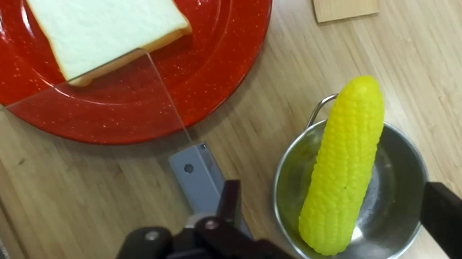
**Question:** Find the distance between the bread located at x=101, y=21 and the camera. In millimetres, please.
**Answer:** 265 millimetres

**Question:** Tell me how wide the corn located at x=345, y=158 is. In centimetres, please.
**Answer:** 3.8 centimetres

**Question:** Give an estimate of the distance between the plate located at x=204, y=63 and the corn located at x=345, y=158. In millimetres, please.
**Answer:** 148 millimetres

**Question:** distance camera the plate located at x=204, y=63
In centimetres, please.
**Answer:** 28.5 centimetres

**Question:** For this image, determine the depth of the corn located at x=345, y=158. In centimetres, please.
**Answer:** 21.8 centimetres

